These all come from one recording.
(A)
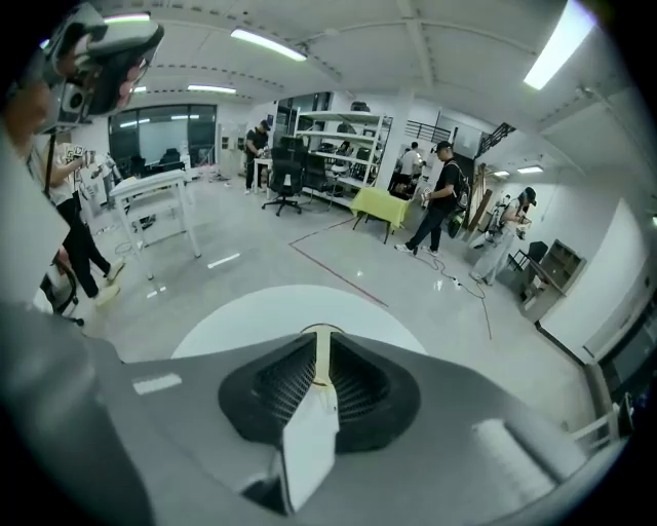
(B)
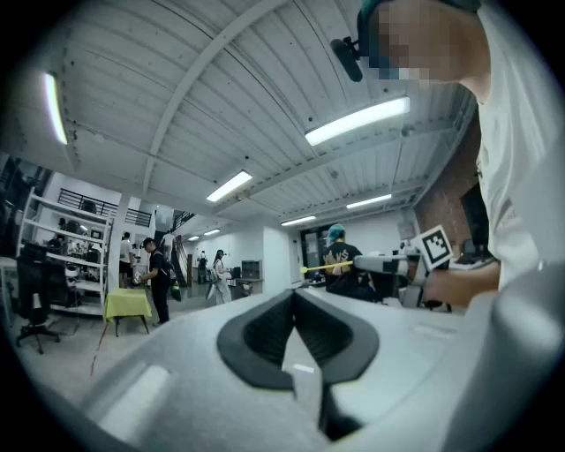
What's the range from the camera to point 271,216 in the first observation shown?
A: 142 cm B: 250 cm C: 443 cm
B
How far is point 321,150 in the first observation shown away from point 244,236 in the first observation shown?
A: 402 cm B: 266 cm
B
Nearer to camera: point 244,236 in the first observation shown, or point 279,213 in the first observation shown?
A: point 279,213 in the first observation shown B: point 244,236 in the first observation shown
B
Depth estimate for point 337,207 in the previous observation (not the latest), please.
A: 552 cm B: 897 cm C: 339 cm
C
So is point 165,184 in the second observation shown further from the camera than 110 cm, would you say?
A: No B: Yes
B
